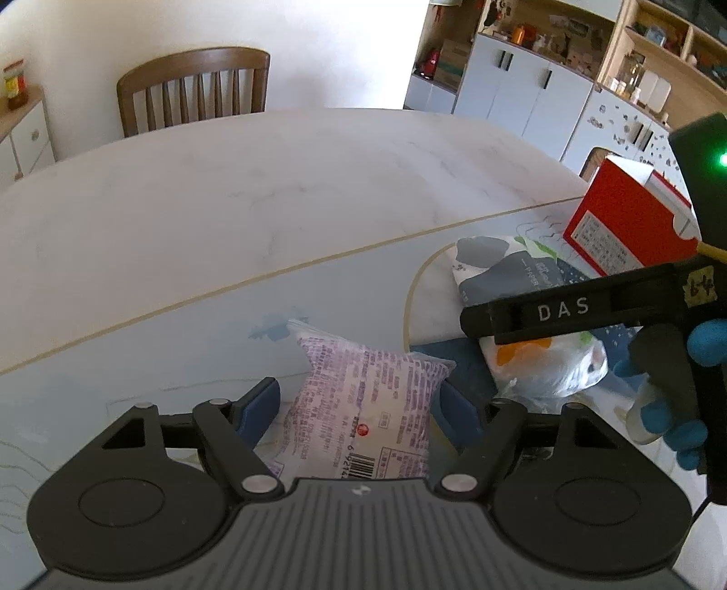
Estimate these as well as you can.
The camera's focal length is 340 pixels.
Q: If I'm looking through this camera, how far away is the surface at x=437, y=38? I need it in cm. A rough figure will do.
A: Close to 226 cm.
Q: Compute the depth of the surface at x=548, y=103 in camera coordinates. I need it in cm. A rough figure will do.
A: Depth: 167 cm.
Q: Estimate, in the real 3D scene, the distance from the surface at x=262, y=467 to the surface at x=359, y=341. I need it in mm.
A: Around 132 mm, point to point.
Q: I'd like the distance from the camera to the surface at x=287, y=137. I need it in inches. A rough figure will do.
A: Roughly 14 in from the viewpoint.
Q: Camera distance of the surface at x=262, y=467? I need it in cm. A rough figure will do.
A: 6 cm, roughly.
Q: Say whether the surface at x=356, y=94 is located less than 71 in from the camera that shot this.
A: Yes
